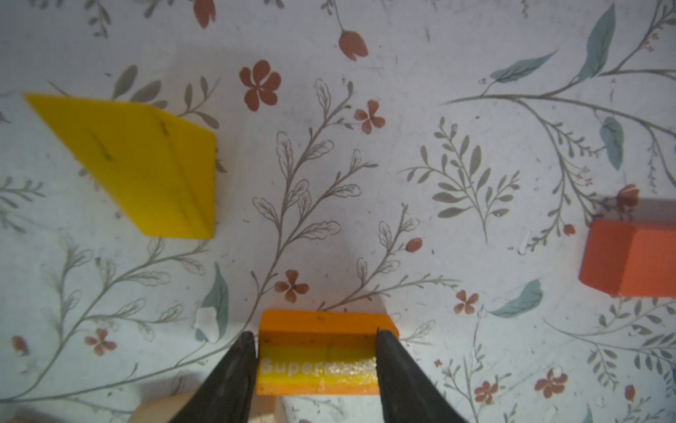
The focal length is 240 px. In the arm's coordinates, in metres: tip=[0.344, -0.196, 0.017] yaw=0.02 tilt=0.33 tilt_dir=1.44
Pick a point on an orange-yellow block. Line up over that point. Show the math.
Orange-yellow block: at (318, 351)
Where the gripper would land: (316, 341)
Gap right in the image ≈ 0.001 m
Gap up in the image ≈ -0.003 m
Image right, in the arm's axes = (cos(yaw), sin(yaw)) = (cos(0.02), sin(0.02)) = (1.000, 0.020)
Image up, in the arm's axes = (-sin(yaw), cos(yaw)) = (-0.020, 1.000)
Move = gap right × image right + gap up × image up = 0.001 × (1.000, 0.020) + (-0.003) × (-0.020, 1.000) = (0.001, -0.003) m
New position = tip + move = (0.344, -0.196) + (0.001, -0.003) = (0.345, -0.199) m
Length of the move = √(0.001² + (-0.003)²) = 0.003 m
Already lined up (within 0.02 m)? 0.003 < 0.02, so yes
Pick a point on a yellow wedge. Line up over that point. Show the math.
Yellow wedge: at (139, 168)
Where the gripper would land: (316, 341)
Gap right in the image ≈ -0.052 m
Gap up in the image ≈ 0.065 m
Image right, in the arm's axes = (cos(yaw), sin(yaw)) = (cos(0.02), sin(0.02)) = (1.000, 0.020)
Image up, in the arm's axes = (-sin(yaw), cos(yaw)) = (-0.020, 1.000)
Move = gap right × image right + gap up × image up = -0.052 × (1.000, 0.020) + 0.065 × (-0.020, 1.000) = (-0.053, 0.064) m
New position = tip + move = (0.344, -0.196) + (-0.053, 0.064) = (0.291, -0.132) m
Length of the move = √((-0.053)² + 0.064²) = 0.083 m
Already lined up (within 0.02 m)? 0.083 ≥ 0.02, so no
